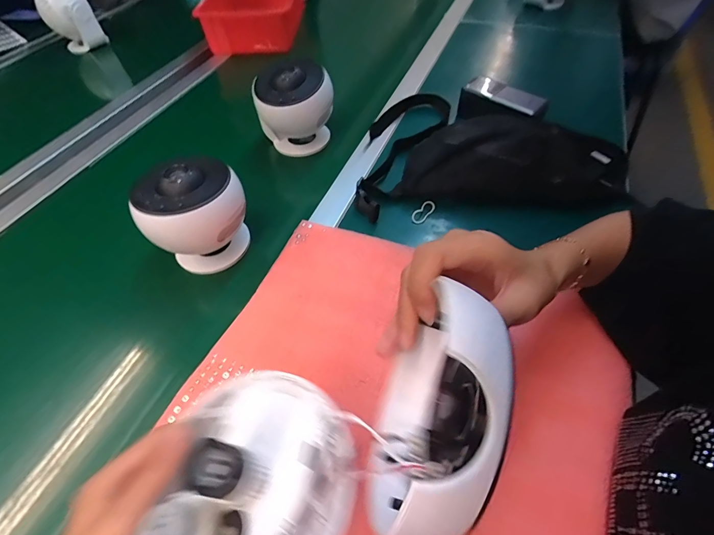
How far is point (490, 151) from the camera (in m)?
0.458
